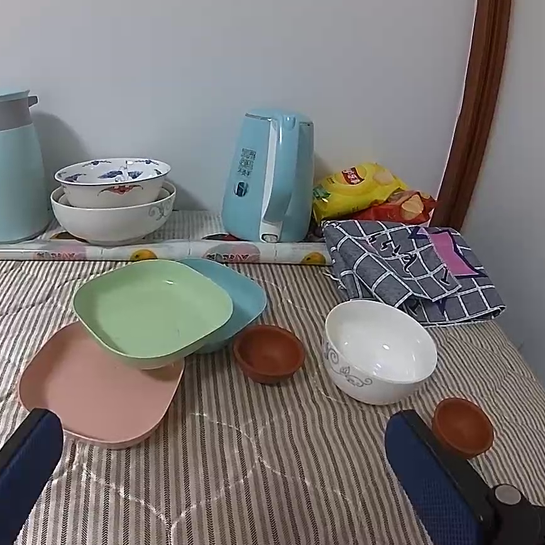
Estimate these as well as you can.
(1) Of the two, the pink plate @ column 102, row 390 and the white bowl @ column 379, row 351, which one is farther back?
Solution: The white bowl is further away.
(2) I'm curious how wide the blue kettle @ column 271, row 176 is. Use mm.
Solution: 129 mm or so.
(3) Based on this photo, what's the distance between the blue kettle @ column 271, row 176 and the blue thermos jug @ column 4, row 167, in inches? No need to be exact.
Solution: Looks like 16 in.
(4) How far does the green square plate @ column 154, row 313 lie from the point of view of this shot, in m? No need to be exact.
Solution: Around 0.40 m.
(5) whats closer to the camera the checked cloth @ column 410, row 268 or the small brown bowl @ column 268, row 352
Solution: The small brown bowl, by the look of it.
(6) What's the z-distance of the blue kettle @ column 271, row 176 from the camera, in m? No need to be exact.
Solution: It's roughly 0.53 m from the lens.
